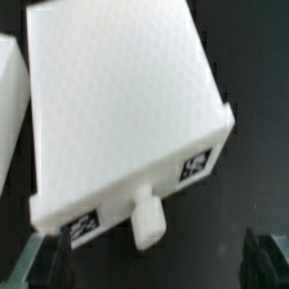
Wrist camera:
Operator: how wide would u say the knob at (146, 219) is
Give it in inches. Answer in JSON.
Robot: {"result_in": 0.8}
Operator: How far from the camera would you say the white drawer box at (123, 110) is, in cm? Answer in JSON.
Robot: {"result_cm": 11.8}
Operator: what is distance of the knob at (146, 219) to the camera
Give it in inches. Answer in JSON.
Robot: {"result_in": 4.6}
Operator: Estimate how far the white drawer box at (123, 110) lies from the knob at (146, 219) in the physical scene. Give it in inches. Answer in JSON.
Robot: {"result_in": 1.5}
